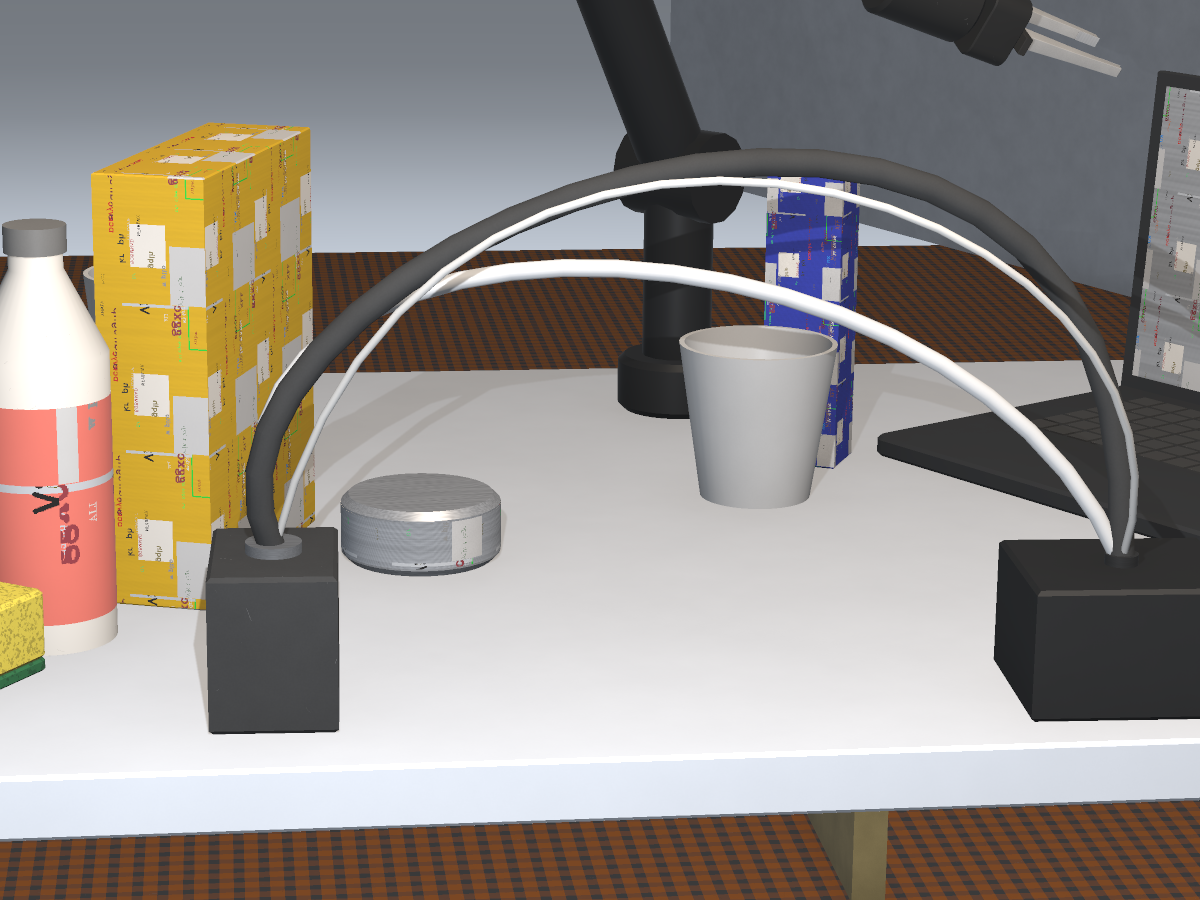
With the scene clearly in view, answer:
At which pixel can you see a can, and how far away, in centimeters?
(420, 524), 159.6 centimeters

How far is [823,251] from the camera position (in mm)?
1794

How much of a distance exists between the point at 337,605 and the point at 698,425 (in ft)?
1.40

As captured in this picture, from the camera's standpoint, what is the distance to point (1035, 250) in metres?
1.39

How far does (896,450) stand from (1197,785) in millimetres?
488

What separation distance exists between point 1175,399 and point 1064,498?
0.25 m

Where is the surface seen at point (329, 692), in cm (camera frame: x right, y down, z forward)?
(-12.1, 10.8, 137.1)

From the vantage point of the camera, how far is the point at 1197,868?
122.01 inches

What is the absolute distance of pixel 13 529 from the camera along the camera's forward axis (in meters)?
1.46

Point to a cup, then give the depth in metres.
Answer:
(756, 411), 1.715 metres

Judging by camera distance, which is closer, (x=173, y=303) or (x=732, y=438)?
(x=173, y=303)

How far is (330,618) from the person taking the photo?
136.2 cm

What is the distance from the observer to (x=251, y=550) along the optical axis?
4.543 ft

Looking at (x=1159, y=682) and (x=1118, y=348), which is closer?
(x=1159, y=682)

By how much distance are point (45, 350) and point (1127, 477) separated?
0.51 meters

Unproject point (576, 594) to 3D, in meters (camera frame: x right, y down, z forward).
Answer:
(-0.012, 0.074, 1.580)

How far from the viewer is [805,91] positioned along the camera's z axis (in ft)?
21.70

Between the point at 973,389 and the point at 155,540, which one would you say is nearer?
the point at 973,389

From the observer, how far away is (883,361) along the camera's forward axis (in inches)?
207.18
